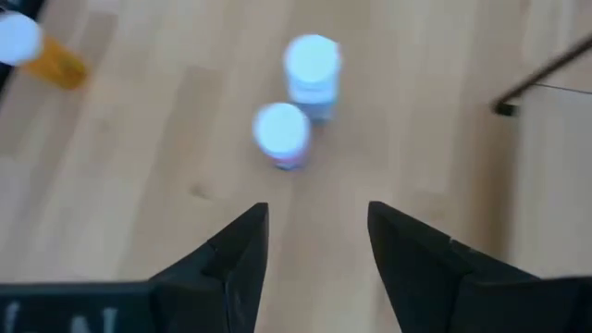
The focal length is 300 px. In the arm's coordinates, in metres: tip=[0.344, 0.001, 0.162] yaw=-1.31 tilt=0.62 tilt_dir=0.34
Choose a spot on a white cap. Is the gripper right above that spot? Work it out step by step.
White cap: pixel (280, 121)
Where the gripper would land: (317, 233)
Offset right in the image ≈ -0.025 m
Offset up in the image ≈ 0.075 m
Image right, in the arm's axes = (cos(yaw), sin(yaw)) = (cos(-1.31), sin(-1.31)) = (0.258, -0.966)
Image up, in the arm's axes = (-sin(yaw), cos(yaw)) = (0.966, 0.258)
Move = offset right * image right + offset up * image up = -0.025 * (0.258, -0.966) + 0.075 * (0.966, 0.258) = (0.066, 0.043) m
Target = tip + move = (0.344, 0.001) + (0.066, 0.043) = (0.410, 0.044) m
Distance to move = sqrt(0.066^2 + 0.043^2) = 0.079 m
Lined up (within 0.02 m)? 0.079 >= 0.02, so no
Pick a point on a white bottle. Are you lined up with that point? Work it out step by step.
White bottle: pixel (311, 55)
Where the gripper would land: (317, 233)
Offset right in the image ≈ -0.004 m
Offset up in the image ≈ 0.122 m
Image right, in the arm's axes = (cos(yaw), sin(yaw)) = (cos(-1.31), sin(-1.31)) = (0.258, -0.966)
Image up, in the arm's axes = (-sin(yaw), cos(yaw)) = (0.966, 0.258)
Move = offset right * image right + offset up * image up = -0.004 * (0.258, -0.966) + 0.122 * (0.966, 0.258) = (0.117, 0.035) m
Target = tip + move = (0.344, 0.001) + (0.117, 0.035) = (0.461, 0.036) m
Distance to move = sqrt(0.117^2 + 0.035^2) = 0.122 m
Lined up (within 0.02 m)? 0.122 >= 0.02, so no
